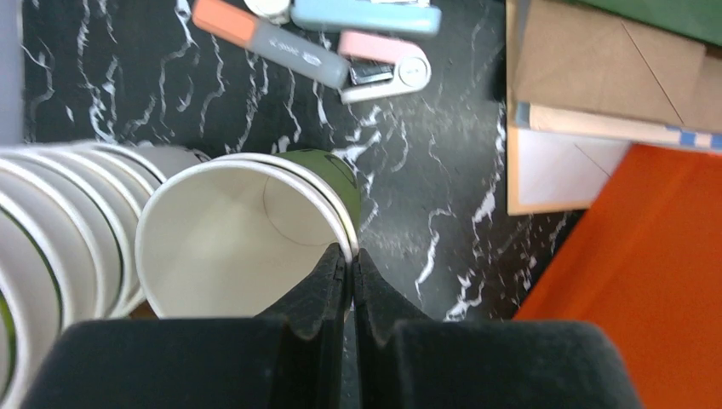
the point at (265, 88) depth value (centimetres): 28.6
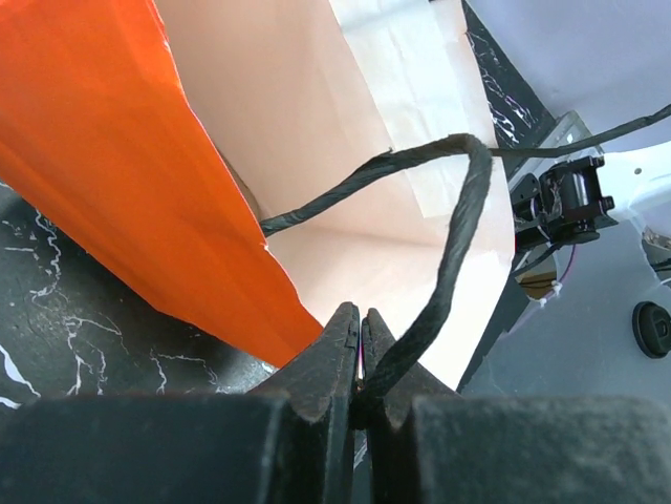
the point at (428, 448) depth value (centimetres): 3.1
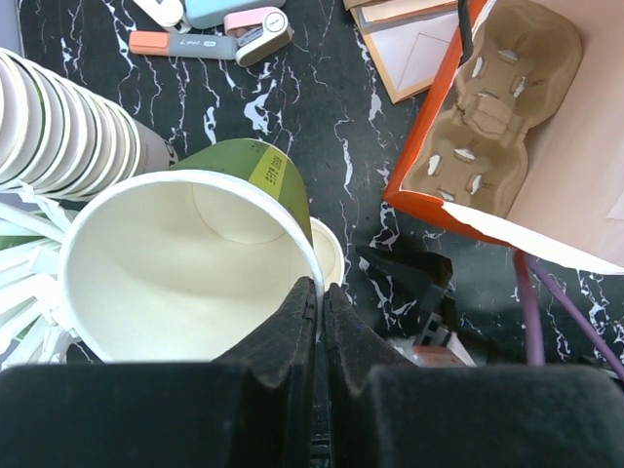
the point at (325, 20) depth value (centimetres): 44.4
